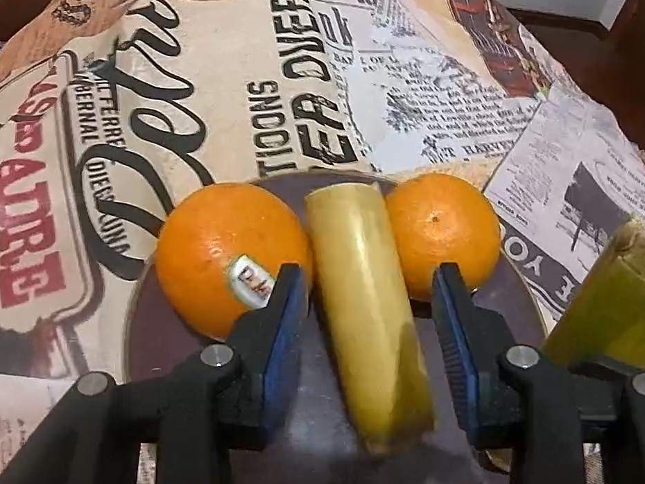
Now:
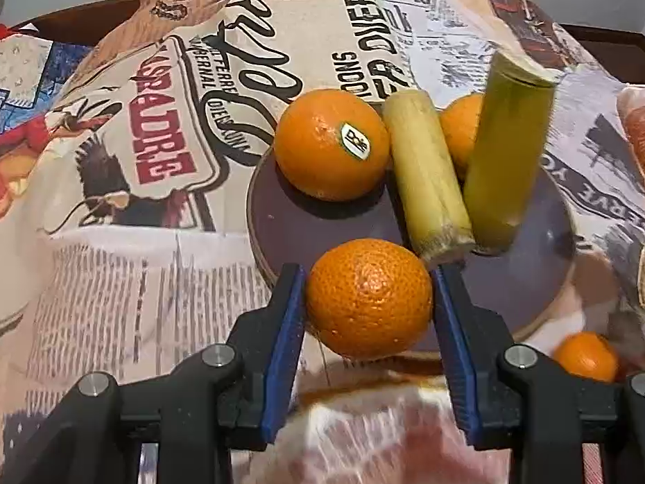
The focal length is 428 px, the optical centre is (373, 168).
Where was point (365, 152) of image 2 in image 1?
[266, 299]
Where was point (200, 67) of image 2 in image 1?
[80, 111]
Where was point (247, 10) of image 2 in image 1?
[149, 21]
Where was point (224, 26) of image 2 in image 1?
[118, 46]
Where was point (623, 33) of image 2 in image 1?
[579, 20]
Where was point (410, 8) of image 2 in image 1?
[352, 11]
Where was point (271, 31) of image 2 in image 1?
[176, 48]
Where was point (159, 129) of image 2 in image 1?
[26, 212]
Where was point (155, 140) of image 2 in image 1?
[21, 230]
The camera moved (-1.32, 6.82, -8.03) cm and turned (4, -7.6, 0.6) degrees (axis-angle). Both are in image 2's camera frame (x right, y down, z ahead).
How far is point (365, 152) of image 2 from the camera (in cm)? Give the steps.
Same point in image 1: (266, 299)
Lens distortion: too large to triangulate
Depth ≈ 22.7 cm
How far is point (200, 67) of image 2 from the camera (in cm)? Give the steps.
Same point in image 1: (80, 111)
Lens distortion: too large to triangulate
Depth ≈ 34.0 cm
